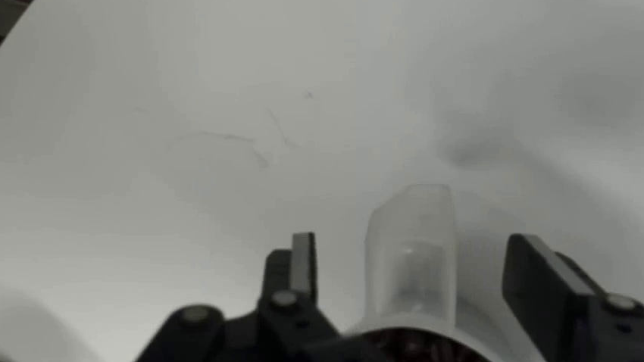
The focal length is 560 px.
[request] Depth difference? the spot at (154,113) vs. the spot at (502,329). Tell me briefly.
[reply] 4.3 centimetres.
[request] Can you estimate how far the spot at (629,316) is from the spot at (555,143)? Tell me briefly.
[reply] approx 12.9 centimetres
[request] What is the distance between the camera and the spot at (555,143)? Tell me briefly.
[reply] I'd say 23.8 centimetres.
[request] What distance separates the spot at (154,113) from the spot at (617,168)? Tell me briefly.
[reply] Estimated: 22.0 centimetres.
[request] Depth of the spot at (479,220) from the viewer? Tell me briefly.
[reply] Roughly 24.8 centimetres from the viewpoint.
[request] is the spot at (213,360) further away than 20 centimetres from cam
Answer yes or no.
[reply] No
[request] what is distance of the spot at (617,168) to the camera
Tell me briefly.
[reply] Estimated at 23.3 centimetres.
